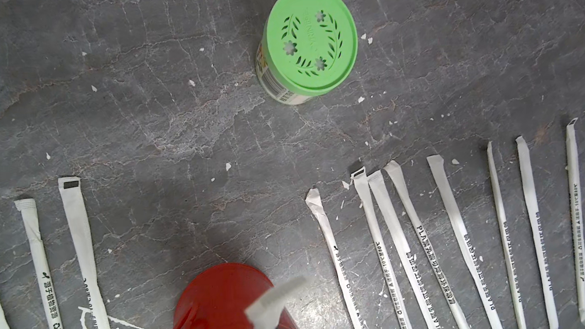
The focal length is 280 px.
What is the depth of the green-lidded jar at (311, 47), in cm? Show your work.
Real span ≈ 6.8 cm
Opposite edges: (263, 33), (355, 60)
Span in pixels = √((355 − 263)² + (60 − 33)²) = 96 px
Distance from the camera = focal length × real span ÷ span in pixels = 280 × 6.8 ÷ 96 = 19.8 cm
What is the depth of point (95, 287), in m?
0.215
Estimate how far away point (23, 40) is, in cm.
20.0
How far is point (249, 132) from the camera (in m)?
0.239
